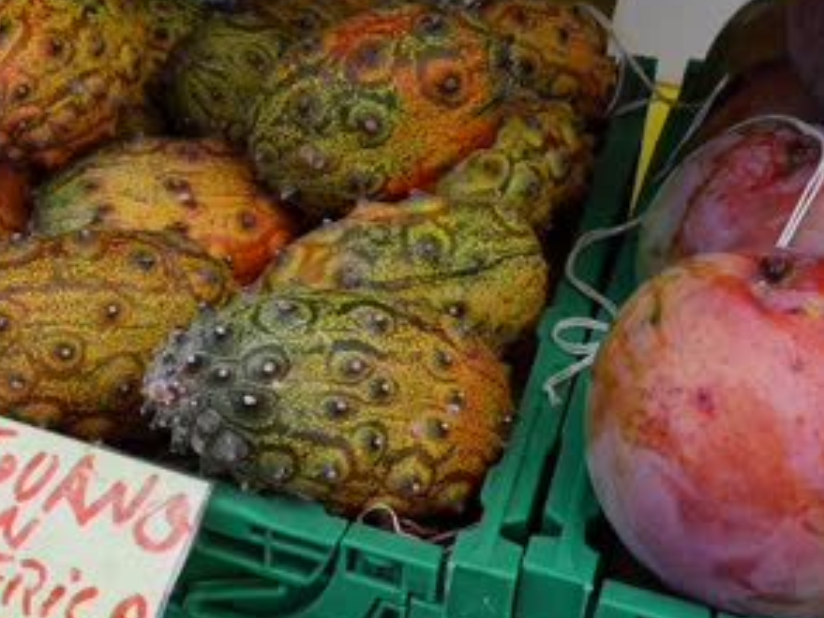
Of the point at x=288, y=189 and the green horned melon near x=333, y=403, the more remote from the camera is the point at x=288, y=189.
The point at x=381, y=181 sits 77.2 centimetres from the camera.
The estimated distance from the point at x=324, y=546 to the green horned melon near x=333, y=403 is 4.7 centimetres.
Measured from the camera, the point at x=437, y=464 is 66.4 centimetres away.
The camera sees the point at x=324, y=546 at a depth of 64.2 centimetres.
